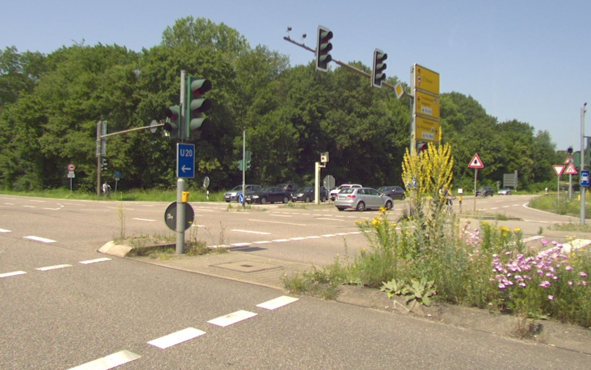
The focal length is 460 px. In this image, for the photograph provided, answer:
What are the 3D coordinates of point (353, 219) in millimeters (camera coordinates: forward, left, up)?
(20971, -2599, -1511)

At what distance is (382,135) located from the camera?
216ft

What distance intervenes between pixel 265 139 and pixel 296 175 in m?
12.3

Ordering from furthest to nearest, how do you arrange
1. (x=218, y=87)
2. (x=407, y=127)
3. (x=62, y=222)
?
(x=407, y=127)
(x=218, y=87)
(x=62, y=222)

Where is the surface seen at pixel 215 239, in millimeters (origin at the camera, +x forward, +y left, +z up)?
(11351, 1976, -1318)

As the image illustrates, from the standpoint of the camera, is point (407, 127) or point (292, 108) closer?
point (292, 108)

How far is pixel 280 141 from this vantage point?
5360 centimetres

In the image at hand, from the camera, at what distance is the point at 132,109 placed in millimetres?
49248

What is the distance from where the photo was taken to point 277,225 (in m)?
16.5

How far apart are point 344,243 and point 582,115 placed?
12600 millimetres

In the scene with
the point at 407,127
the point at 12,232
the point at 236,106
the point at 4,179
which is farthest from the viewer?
the point at 407,127

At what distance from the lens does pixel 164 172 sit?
161 ft

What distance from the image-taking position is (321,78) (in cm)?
6193

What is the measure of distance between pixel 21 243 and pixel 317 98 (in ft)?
167

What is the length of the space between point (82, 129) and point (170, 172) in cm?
1475

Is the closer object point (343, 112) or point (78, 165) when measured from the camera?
point (78, 165)

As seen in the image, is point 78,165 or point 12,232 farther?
point 78,165

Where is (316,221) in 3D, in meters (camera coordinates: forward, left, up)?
(19.45, -0.91, -1.46)

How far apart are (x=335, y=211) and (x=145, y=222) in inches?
546

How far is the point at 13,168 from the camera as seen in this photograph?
6169 centimetres

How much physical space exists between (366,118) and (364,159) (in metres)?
7.19

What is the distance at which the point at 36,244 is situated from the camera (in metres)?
9.85

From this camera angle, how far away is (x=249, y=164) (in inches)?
1043
